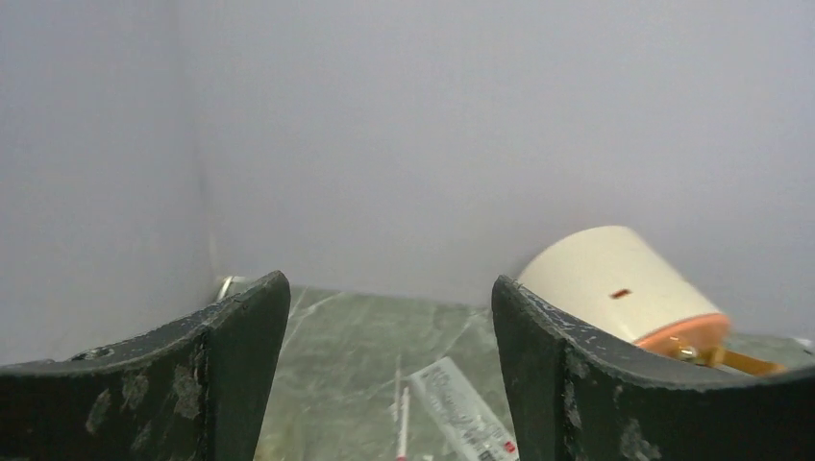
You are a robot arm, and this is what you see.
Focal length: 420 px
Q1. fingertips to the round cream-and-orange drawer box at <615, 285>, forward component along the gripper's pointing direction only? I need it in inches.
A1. 7.5in

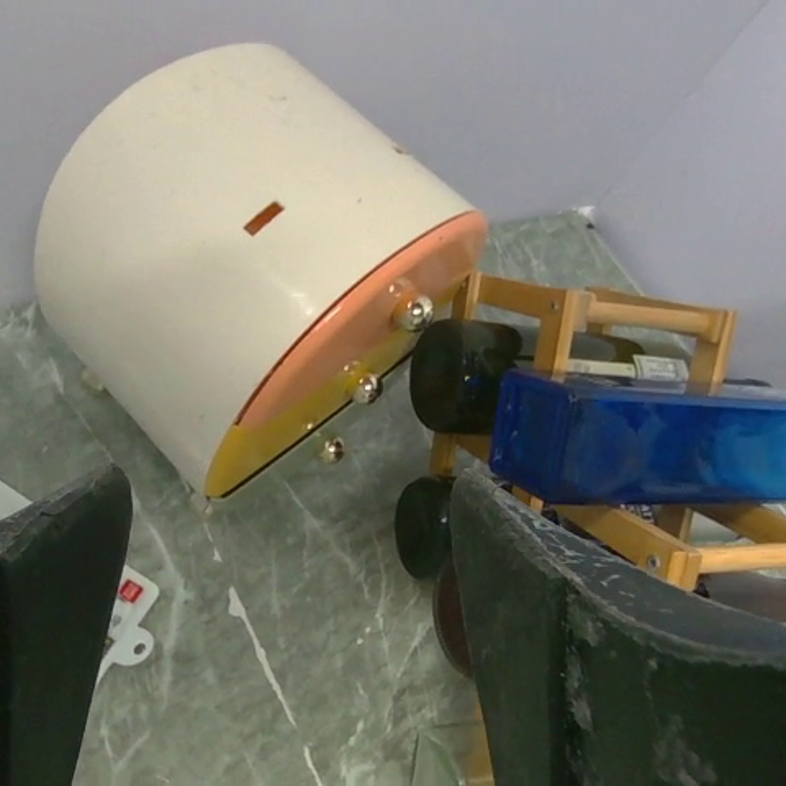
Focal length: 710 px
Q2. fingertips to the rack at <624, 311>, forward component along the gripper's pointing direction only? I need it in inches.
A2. 8.7in

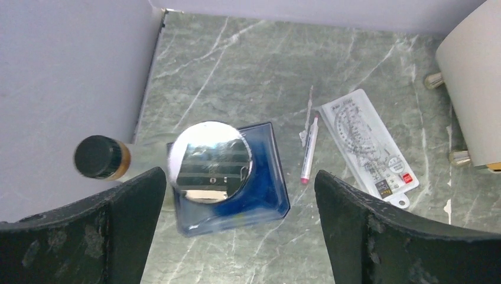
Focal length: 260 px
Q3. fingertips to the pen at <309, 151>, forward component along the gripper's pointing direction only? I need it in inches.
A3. 6.4in

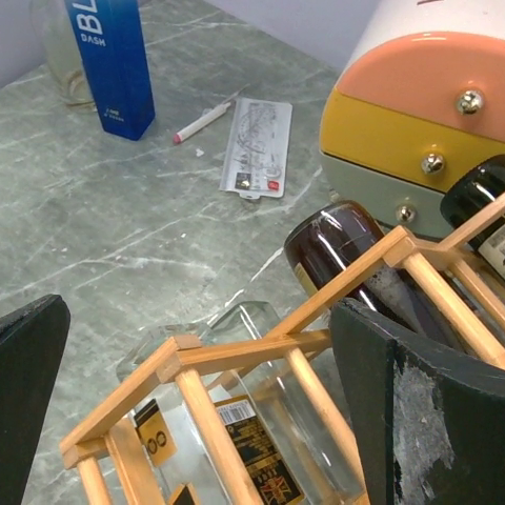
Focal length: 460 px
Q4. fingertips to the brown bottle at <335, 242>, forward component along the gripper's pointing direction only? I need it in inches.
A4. 5.4in

